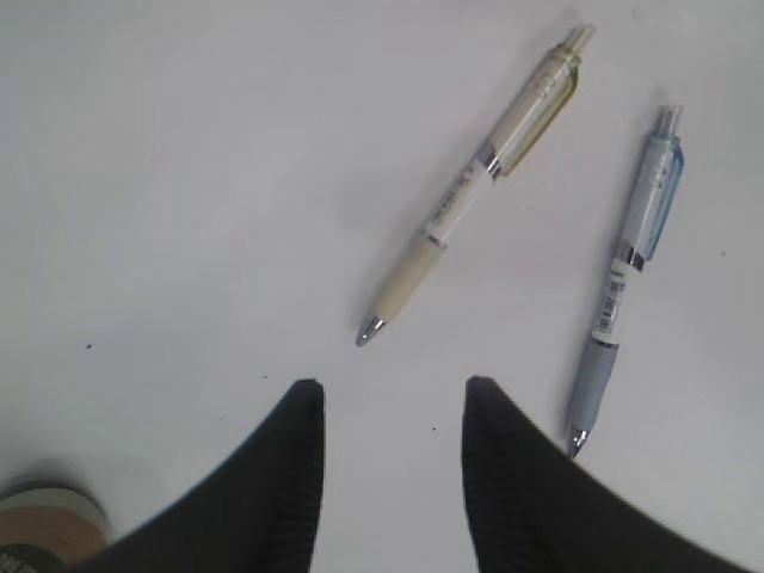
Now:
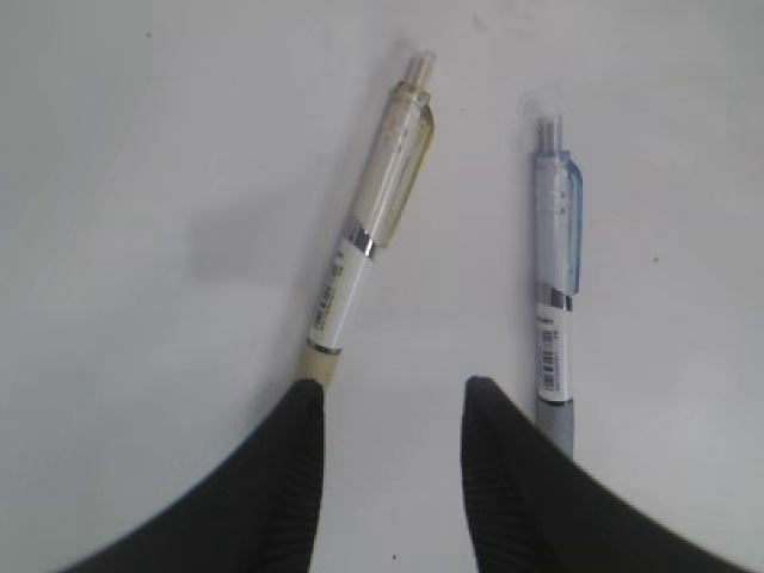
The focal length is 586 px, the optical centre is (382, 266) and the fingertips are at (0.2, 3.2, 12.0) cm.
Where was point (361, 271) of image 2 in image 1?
[482, 187]
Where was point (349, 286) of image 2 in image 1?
[469, 197]
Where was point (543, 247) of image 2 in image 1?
[634, 212]
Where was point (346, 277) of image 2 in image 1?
[470, 189]
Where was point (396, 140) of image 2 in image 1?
[544, 88]
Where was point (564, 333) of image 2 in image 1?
[629, 289]
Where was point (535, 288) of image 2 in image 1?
[616, 244]
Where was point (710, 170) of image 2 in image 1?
out of view
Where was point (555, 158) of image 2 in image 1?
[667, 140]
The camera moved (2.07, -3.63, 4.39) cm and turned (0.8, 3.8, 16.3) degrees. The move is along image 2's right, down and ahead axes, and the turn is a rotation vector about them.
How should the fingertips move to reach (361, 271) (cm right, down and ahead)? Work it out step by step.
Same point in image 1: (482, 187)
Lens distortion: small
Corrected for the turn = (482, 187) rotated by (-0.8, -3.8, -16.3) degrees = (418, 177)
Shift in y = 177 - 271 = -94 px
Pixels from centre = 177 - 266 = -89 px
Depth = (focal length · move down - pixels from centre · move ahead) / shift = (586 · (-3.63) - (-89) · 4.39) / (-94) = (-2127.18 - (-390.71)) / (-94) = -1736.47 / (-94) = 18.5 cm
Right of the camera = (x - centre x) · depth / focal length = (361 - 382) · 18.5 / 586 = -0.7 cm
Down from the camera = (y - centre y) · depth / focal length = (271 - 266) · 18.5 / 586 = 0.2 cm
From the fingertips = (right, down, depth) - fingertips = (-0.7, 0.2, 18.5) - (0.2, 3.2, 12.0) = (-0.9, -3.0, 6.5) cm
Between the fingers? no
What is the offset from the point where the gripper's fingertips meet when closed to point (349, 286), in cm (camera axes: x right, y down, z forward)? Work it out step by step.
Same point in image 1: (469, 197)
Lens distortion: small
Corrected for the turn = (469, 197) rotated by (-0.8, -3.8, -16.3) degrees = (409, 190)
Shift in y = 190 - 286 = -96 px
Pixels from centre = 190 - 266 = -76 px
Depth = (focal length · move down - pixels from centre · move ahead) / shift = (586 · (-3.63) - (-76) · 4.39) / (-96) = (-2127.18 - (-333.64)) / (-96) = -1793.54 / (-96) = 18.7 cm
Right of the camera = (x - centre x) · depth / focal length = (349 - 382) · 18.7 / 586 = -1.1 cm
Down from the camera = (y - centre y) · depth / focal length = (286 - 266) · 18.7 / 586 = 0.6 cm
From the fingertips = (right, down, depth) - fingertips = (-1.1, 0.6, 18.7) - (0.2, 3.2, 12.0) = (-1.3, -2.6, 6.7) cm
Between the fingers? no
